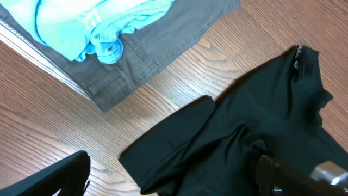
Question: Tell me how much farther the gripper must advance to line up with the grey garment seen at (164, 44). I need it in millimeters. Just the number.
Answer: 174

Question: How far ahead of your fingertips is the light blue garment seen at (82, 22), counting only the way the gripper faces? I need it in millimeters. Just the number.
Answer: 146

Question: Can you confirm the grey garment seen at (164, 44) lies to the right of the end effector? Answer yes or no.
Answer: No

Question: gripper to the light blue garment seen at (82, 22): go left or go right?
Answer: left

